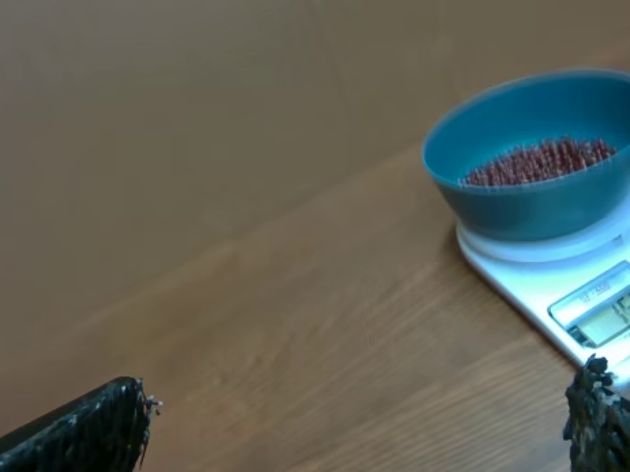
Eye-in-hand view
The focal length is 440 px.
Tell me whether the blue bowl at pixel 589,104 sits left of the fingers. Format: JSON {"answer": false}
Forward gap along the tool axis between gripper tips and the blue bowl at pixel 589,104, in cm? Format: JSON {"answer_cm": 30.9}
